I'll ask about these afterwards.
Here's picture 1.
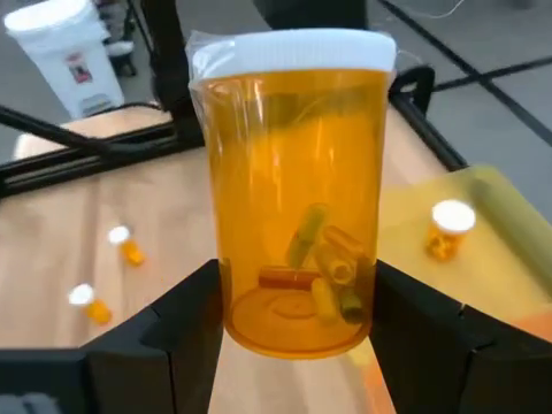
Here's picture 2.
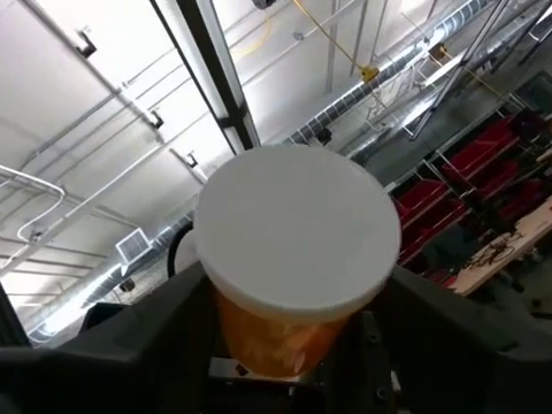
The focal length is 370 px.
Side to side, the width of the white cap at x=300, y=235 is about 4.4 cm.
